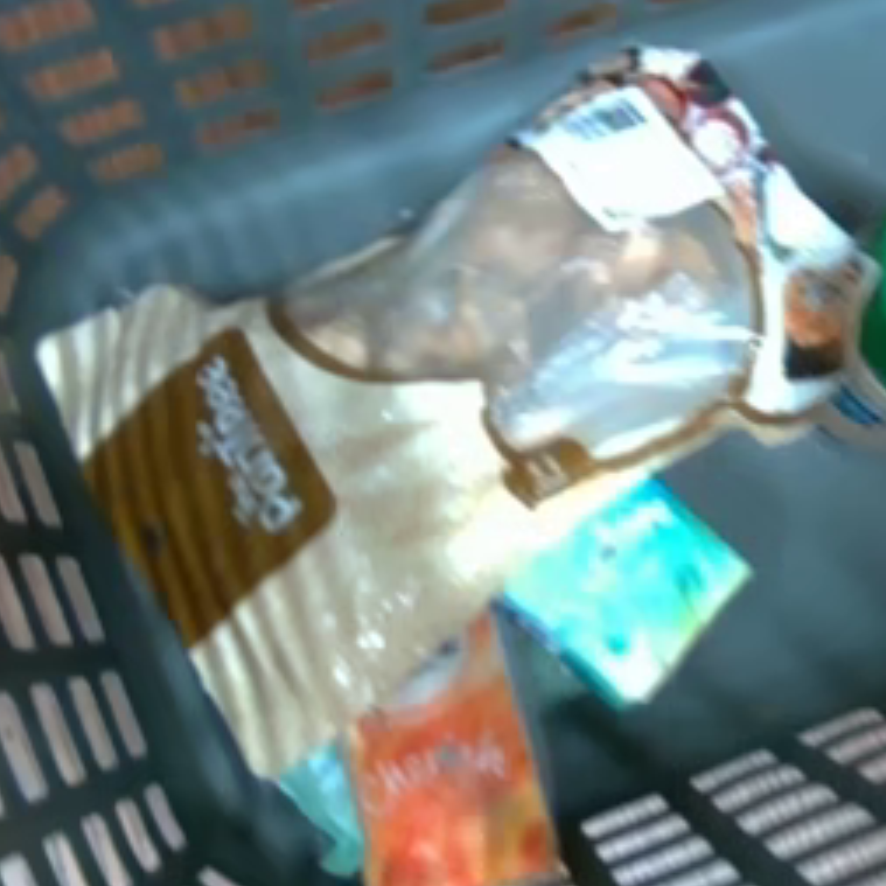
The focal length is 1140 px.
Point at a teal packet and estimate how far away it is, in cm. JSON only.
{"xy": [618, 593], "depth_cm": 31.1}
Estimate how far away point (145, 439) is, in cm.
32.2
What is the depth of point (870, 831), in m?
0.27
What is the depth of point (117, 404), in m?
0.33
